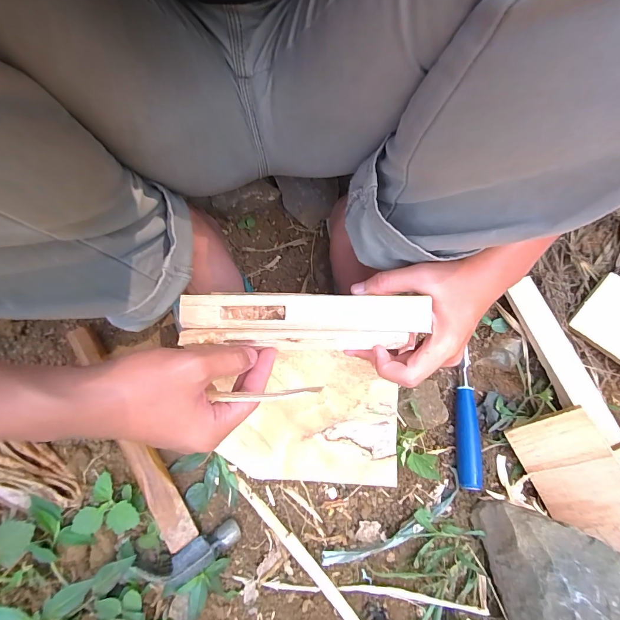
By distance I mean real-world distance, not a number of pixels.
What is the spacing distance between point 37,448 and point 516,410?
0.518 metres

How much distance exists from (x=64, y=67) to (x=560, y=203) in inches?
10.43

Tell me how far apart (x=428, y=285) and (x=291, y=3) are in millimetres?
232

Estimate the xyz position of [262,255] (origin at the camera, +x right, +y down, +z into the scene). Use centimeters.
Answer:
(-6.9, -7.9, 51.6)

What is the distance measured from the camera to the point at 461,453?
377 millimetres

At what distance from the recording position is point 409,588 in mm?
320

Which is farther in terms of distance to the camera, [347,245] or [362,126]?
[347,245]

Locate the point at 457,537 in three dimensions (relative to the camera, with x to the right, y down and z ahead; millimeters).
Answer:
(152, 233, 344)

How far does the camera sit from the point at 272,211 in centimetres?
53.5

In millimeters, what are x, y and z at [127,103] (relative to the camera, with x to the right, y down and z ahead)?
(-106, -121, 210)

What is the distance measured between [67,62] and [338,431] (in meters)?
0.343

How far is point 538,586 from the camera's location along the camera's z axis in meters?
0.284

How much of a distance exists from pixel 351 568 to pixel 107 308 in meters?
0.336

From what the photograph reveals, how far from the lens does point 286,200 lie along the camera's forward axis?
0.488 metres

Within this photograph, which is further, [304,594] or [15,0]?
[304,594]

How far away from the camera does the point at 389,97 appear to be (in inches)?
8.97

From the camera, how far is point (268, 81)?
0.295 m

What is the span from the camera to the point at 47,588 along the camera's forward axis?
1.105ft

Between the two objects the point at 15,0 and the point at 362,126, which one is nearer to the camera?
the point at 15,0

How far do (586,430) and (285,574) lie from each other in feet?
1.090

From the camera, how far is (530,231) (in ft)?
0.706

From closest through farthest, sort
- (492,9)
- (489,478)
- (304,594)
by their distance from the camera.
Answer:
(492,9)
(304,594)
(489,478)

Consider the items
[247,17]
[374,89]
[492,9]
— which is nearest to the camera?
[492,9]
